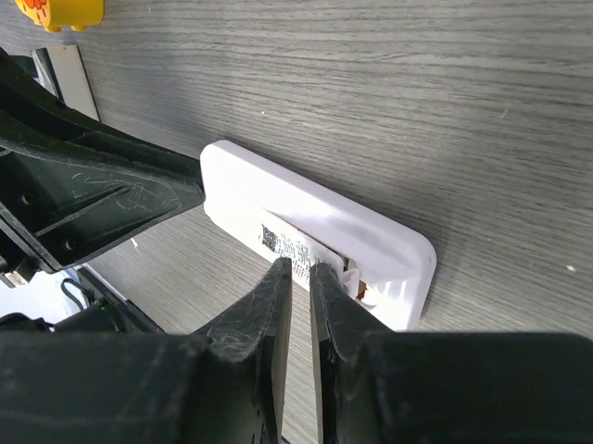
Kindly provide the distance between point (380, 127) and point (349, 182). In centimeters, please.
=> 2.9 centimeters
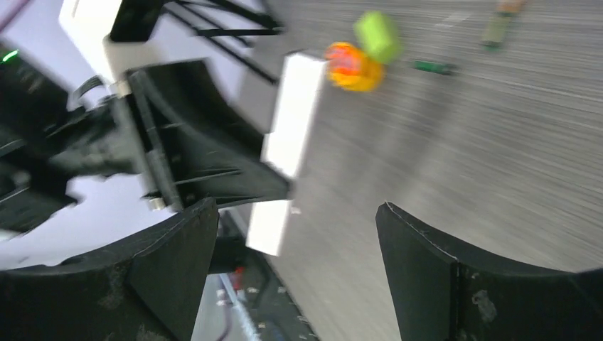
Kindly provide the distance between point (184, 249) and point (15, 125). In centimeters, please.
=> 18.9 centimeters
